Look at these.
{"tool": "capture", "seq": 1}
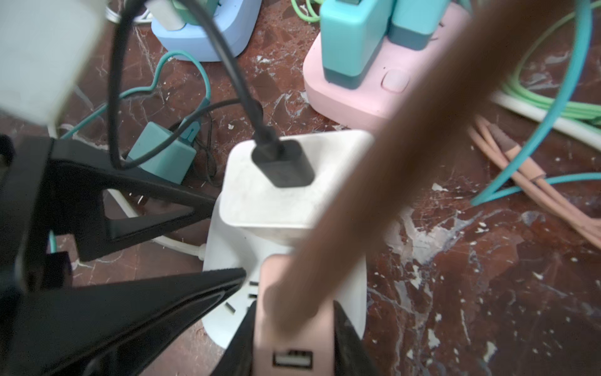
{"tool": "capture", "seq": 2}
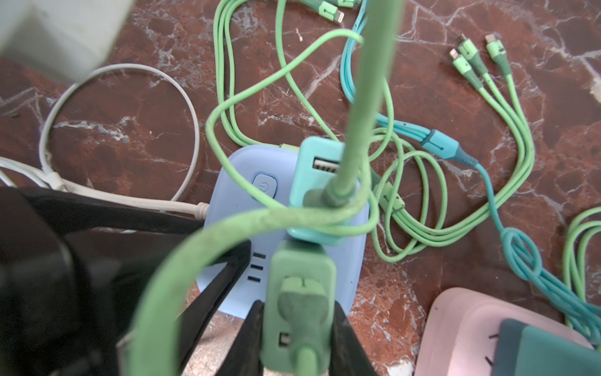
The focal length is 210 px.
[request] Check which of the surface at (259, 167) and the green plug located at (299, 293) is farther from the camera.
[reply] surface at (259, 167)
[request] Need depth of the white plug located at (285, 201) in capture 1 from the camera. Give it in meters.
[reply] 0.070
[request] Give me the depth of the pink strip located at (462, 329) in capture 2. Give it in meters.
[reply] 0.128
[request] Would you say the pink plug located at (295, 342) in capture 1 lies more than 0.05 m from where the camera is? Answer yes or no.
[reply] yes
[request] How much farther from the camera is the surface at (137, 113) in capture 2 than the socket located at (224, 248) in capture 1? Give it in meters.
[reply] 0.031
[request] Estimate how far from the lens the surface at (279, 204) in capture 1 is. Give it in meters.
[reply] 0.071
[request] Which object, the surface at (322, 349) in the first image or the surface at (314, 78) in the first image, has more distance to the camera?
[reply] surface at (314, 78) in the first image
